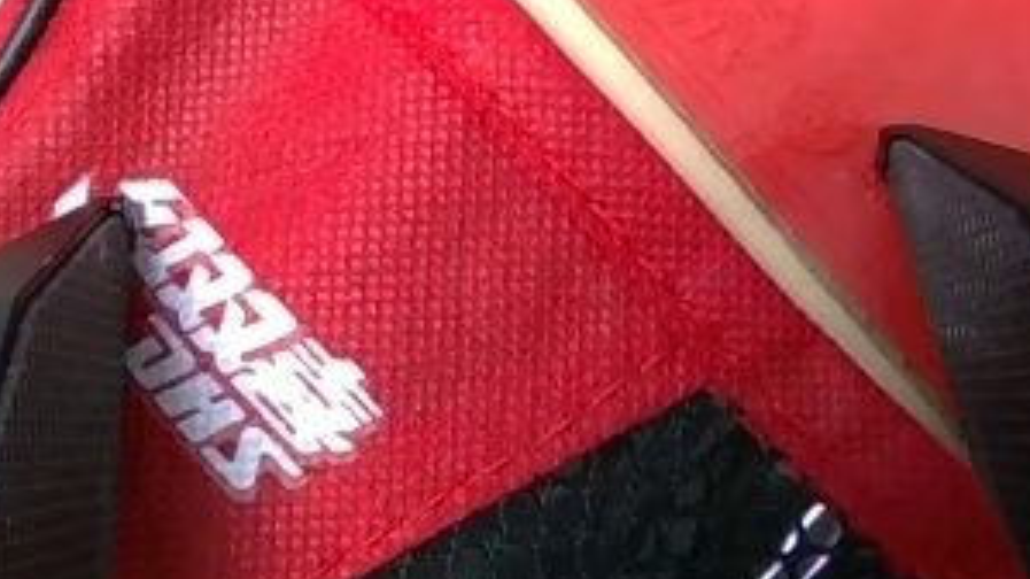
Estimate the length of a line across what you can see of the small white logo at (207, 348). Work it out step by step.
Actual span: about 1.7 cm
Edges: (155, 402), (266, 289)
Apparent span = sqrt((266 - 155)^2 + (402 - 289)^2) = 158 px
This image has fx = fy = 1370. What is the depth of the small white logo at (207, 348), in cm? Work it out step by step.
Depth = focal length * actual span / apparent span = 1370 * 1.7 / 158 = 14.7 cm
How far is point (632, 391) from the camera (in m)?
0.146
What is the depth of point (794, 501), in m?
0.147
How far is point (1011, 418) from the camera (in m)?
0.108
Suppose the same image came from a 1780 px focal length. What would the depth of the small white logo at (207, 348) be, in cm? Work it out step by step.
Depth = focal length * actual span / apparent span = 1780 * 1.7 / 158 = 19.2 cm
